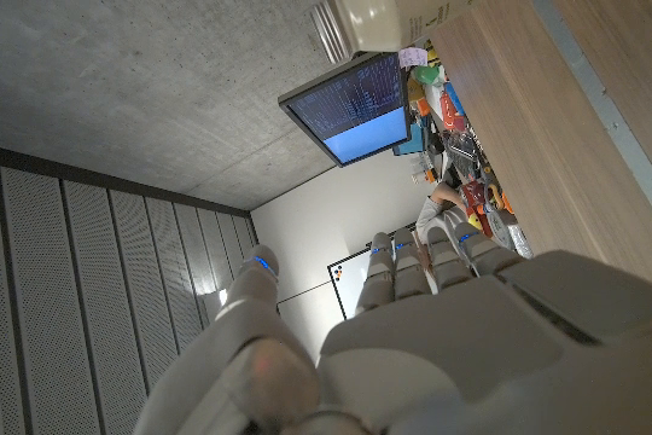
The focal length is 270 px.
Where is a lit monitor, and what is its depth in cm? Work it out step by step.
Location: (347, 103)
Opposite edges: (311, 138), (406, 84)
Span in the image = sqrt((406 - 311)^2 + (138 - 84)^2) = 109 px
True span ≈ 37.1 cm
Distance from the camera = focal length * true span / span in the image = 270 * 37.1 / 109 = 91.9 cm
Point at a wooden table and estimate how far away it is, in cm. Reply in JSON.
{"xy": [564, 116], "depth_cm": 25.5}
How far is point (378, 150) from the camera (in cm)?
137.3
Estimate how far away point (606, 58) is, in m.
0.193
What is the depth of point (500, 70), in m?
0.328
